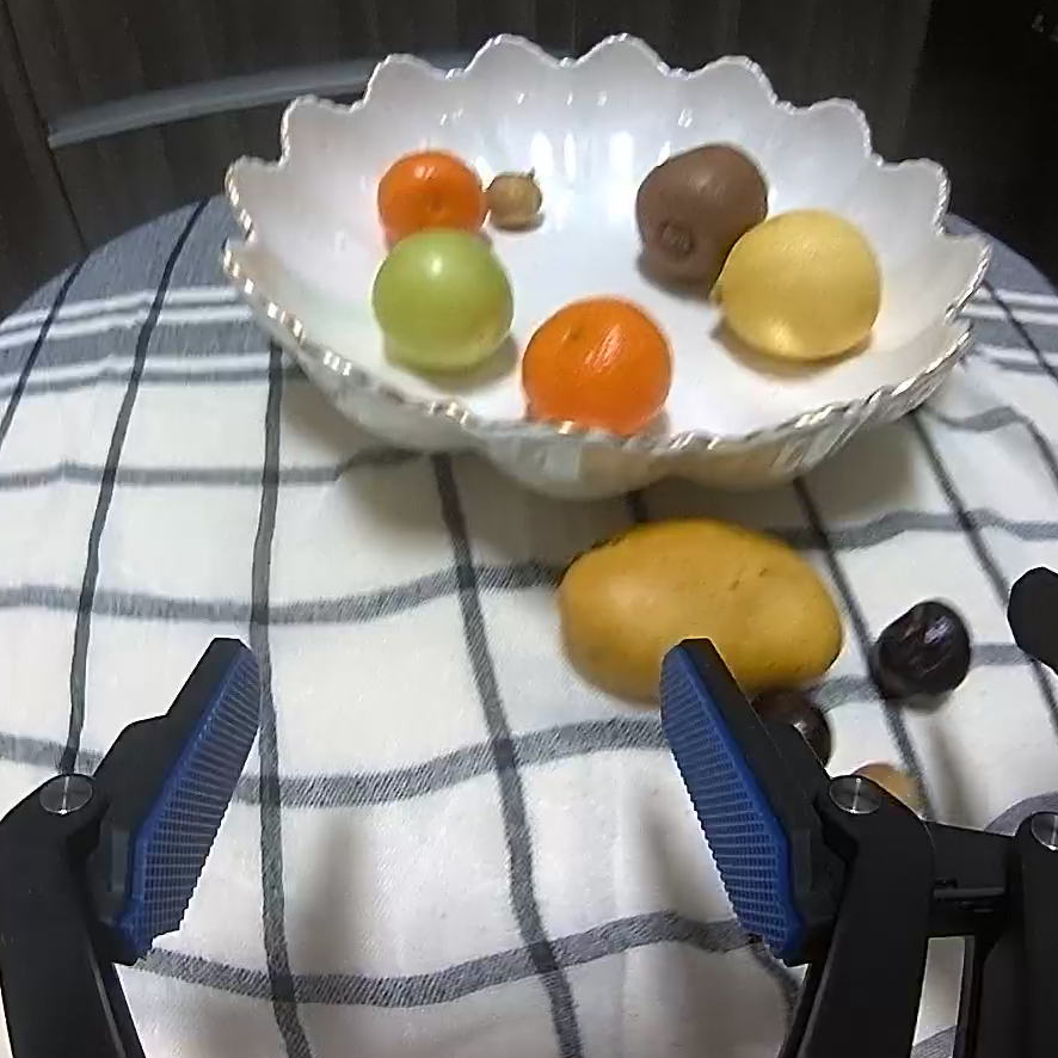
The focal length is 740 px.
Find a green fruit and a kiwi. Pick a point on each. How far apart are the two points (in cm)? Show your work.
Green fruit: at (444, 305), depth ≈ 23.3 cm
Kiwi: at (703, 197), depth ≈ 25.4 cm
Gap across the image ≈ 10.8 cm
Depth gap = 25.4 − 23.3 = 2.1 cm
Distance = √(gap across the image² + depth gap²) = √(10.8² + 2.1²) = 11.0 cm
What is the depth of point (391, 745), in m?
0.181
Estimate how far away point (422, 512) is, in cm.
23.2
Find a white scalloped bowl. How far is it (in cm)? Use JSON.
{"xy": [590, 121], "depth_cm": 34.1}
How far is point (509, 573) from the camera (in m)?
0.215
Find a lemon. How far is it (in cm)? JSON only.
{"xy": [797, 288], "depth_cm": 22.7}
